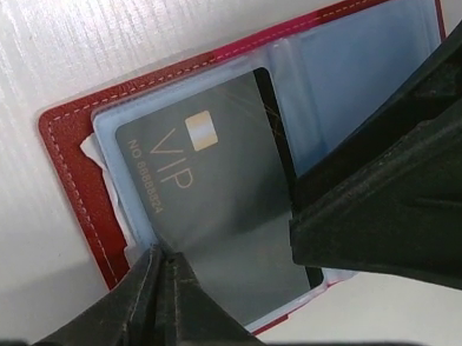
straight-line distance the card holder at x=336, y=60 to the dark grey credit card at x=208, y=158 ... 6 cm
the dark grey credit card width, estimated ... 5 cm
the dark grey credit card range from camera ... 15 cm
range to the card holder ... 16 cm
